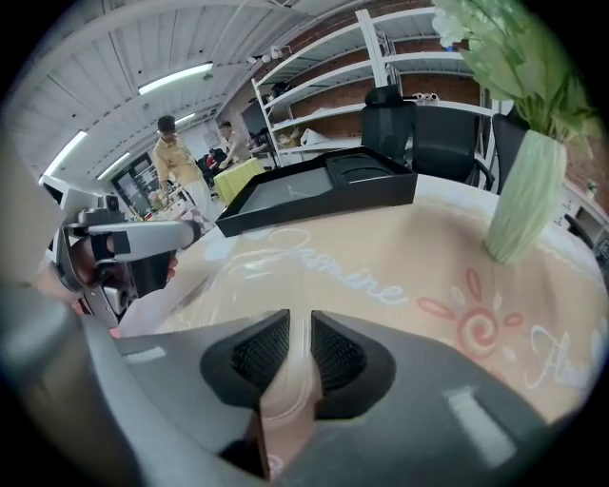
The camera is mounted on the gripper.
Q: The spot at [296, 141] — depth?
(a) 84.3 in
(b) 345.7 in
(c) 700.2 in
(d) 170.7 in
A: a
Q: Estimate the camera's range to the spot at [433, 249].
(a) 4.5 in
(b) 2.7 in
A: a
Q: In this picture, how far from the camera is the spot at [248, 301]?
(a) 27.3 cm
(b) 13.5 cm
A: b
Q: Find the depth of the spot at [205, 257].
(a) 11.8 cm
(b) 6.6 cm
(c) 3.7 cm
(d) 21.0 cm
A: d
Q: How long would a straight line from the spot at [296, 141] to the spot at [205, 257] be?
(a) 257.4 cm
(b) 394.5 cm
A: a
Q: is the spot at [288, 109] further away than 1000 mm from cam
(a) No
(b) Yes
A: b
